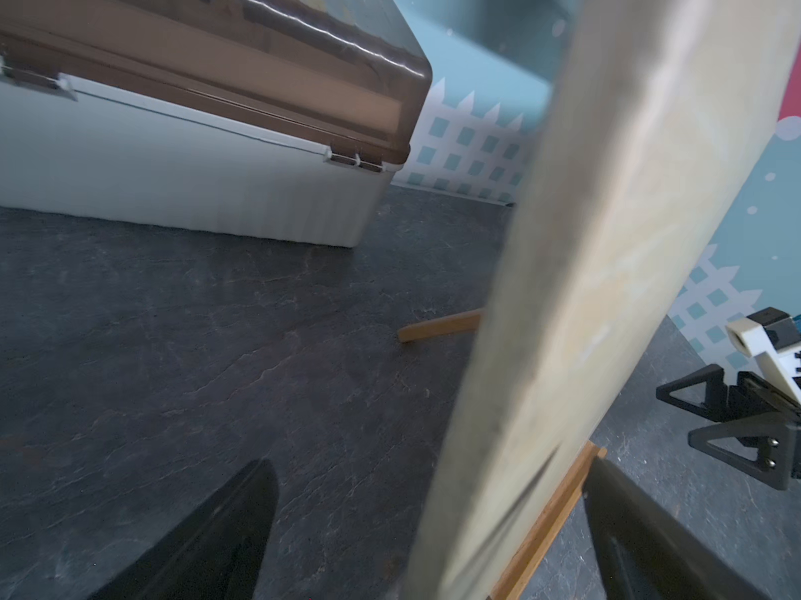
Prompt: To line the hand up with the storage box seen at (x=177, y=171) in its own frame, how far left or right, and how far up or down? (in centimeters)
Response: 20.2 cm to the left, then 4.7 cm up.

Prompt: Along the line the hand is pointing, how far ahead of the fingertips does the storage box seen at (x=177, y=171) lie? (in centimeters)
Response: ~22.0 cm.

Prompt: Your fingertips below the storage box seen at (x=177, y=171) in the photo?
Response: Yes.

